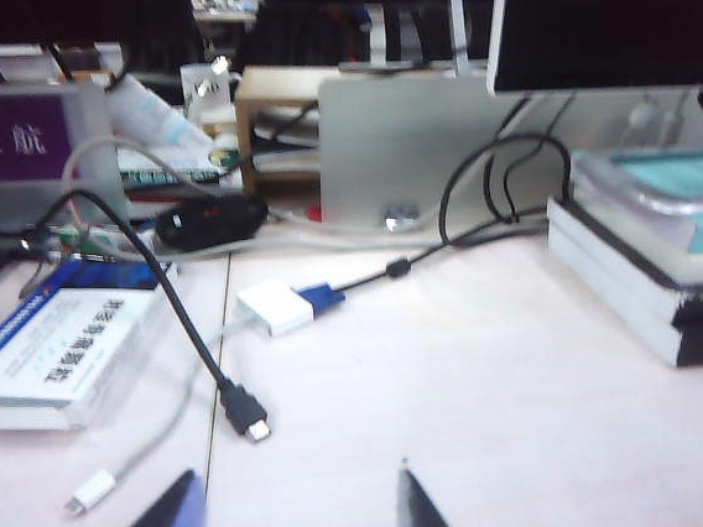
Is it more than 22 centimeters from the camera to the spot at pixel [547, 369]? Yes.
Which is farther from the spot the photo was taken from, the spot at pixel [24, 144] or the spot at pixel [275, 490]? The spot at pixel [24, 144].
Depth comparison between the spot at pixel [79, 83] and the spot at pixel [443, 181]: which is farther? The spot at pixel [443, 181].
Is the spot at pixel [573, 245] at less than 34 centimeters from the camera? No.
